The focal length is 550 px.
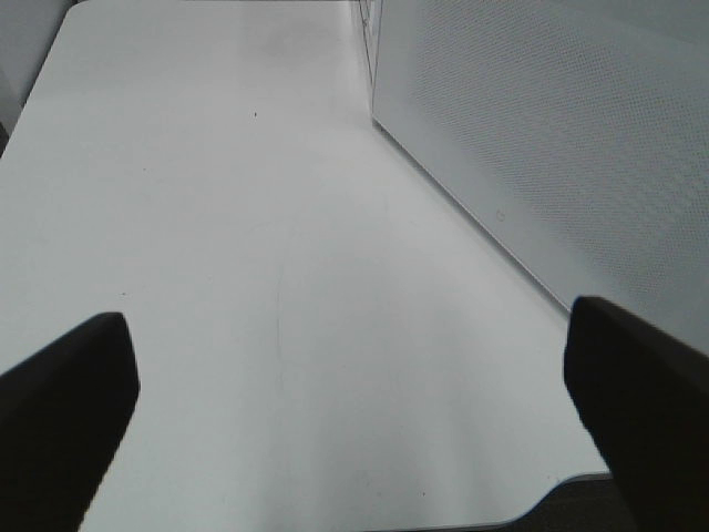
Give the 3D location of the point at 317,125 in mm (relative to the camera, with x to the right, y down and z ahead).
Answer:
(-35, -114, 539)

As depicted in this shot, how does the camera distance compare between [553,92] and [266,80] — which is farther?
[266,80]

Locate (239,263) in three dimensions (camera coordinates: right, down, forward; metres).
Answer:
(-0.088, 0.017, 0.425)

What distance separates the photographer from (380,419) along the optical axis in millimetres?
349

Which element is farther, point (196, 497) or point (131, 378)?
point (196, 497)

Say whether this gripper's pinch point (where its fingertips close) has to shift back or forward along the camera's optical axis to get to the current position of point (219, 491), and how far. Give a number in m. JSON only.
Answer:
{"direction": "forward", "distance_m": 0.197}

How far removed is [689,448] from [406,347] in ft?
0.985

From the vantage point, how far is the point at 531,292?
1.363 ft

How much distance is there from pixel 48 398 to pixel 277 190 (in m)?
0.398

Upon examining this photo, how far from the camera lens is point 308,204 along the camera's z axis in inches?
18.44

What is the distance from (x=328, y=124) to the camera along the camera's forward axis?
0.540m

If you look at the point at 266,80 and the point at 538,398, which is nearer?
the point at 538,398

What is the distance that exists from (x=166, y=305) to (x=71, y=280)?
77mm

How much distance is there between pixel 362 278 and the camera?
41.9 cm

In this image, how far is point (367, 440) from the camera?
1.114 ft

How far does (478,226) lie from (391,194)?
7.9 cm

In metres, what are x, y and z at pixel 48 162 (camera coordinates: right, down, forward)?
(-0.272, -0.071, 0.494)

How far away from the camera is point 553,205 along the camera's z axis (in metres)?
0.364

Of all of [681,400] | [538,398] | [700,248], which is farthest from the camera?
[538,398]

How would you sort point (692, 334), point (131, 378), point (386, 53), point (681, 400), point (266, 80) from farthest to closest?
point (266, 80)
point (386, 53)
point (692, 334)
point (131, 378)
point (681, 400)

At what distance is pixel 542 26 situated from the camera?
0.316m

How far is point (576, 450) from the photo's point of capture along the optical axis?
34.0 cm

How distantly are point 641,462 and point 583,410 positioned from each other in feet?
0.064

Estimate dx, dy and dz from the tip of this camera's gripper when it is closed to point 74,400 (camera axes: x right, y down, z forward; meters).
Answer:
(-0.048, -0.004, -0.025)

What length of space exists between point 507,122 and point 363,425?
22.1 cm

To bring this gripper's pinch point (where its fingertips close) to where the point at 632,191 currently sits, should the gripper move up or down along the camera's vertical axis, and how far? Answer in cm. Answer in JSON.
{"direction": "up", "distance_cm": 6.0}

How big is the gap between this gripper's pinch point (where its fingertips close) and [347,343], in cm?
26.5
